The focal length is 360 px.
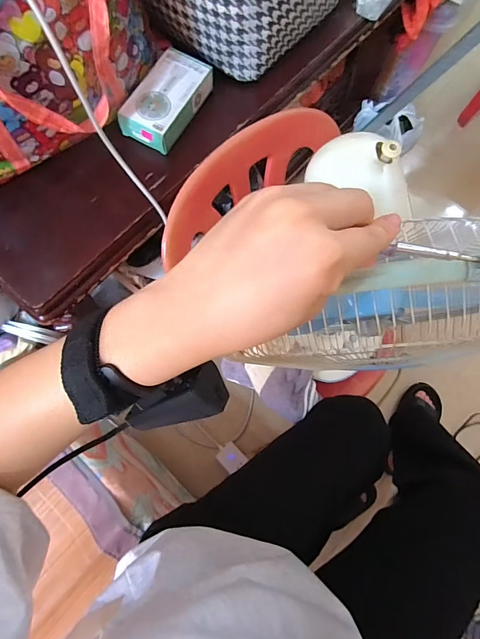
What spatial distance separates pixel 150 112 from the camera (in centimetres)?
63.6

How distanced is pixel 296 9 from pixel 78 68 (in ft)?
1.326

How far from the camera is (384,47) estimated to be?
979 millimetres

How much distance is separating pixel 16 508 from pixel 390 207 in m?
0.397

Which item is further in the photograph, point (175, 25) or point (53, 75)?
point (175, 25)

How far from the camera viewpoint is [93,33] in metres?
0.512

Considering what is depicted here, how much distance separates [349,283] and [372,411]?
0.401m

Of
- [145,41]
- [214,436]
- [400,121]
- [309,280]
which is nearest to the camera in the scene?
[309,280]

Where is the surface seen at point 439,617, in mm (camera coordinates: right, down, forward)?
(257, 385, 467)

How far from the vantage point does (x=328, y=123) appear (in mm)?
512

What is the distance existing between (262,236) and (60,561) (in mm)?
628

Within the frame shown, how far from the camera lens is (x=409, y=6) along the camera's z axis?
88.9cm

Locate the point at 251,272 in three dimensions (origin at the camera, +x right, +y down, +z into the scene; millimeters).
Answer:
(5, -21, 160)

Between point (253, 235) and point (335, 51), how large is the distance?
836mm

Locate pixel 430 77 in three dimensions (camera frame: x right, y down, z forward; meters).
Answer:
(0.383, -0.489, 0.728)

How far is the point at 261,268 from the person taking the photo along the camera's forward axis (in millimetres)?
157

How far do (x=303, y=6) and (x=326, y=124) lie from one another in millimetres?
328

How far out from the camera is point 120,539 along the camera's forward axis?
548mm

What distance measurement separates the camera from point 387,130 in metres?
1.042

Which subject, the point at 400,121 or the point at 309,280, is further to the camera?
the point at 400,121

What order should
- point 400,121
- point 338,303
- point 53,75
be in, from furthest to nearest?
point 400,121 > point 53,75 > point 338,303

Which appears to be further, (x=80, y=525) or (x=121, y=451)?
(x=121, y=451)

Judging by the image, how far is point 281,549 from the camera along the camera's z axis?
434mm
